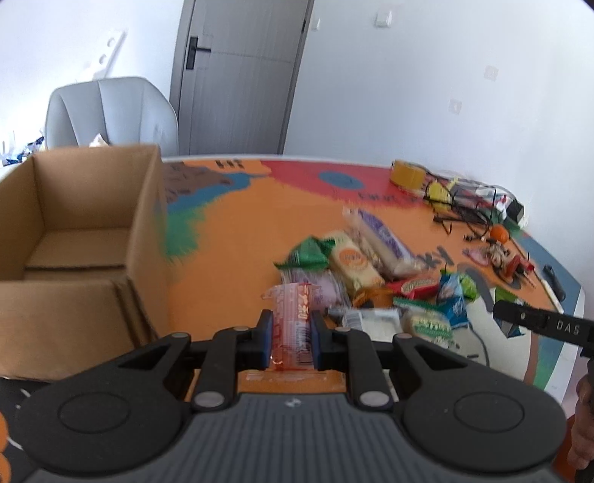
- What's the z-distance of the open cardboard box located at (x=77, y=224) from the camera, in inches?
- approx. 9.8 in
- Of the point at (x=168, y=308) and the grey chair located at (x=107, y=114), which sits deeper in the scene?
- the grey chair located at (x=107, y=114)
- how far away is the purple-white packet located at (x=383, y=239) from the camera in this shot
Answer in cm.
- approx. 32.3 cm
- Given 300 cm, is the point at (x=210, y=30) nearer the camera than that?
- yes
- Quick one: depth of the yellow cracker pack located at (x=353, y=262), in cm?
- approx. 27.6 cm
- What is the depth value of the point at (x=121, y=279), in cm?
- approx. 10.1 cm
